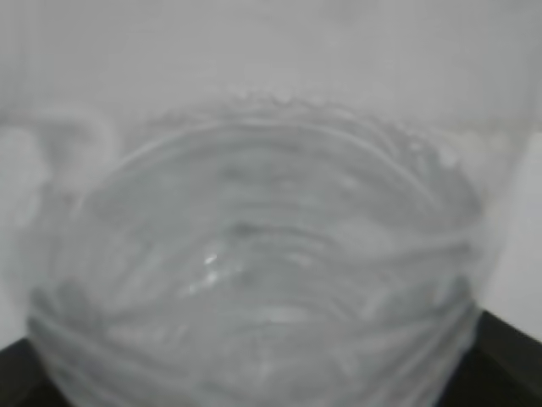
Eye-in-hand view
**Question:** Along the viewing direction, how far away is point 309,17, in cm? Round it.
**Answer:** Depth: 32 centimetres.

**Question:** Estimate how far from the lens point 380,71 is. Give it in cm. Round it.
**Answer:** Roughly 34 centimetres from the viewpoint.

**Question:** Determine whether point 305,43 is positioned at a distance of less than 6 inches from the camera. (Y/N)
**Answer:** N

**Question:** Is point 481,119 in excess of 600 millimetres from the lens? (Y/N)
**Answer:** N

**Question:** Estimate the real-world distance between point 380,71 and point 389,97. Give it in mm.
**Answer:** 24 millimetres or so.

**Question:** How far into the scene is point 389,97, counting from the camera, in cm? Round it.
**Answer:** Roughly 35 centimetres.

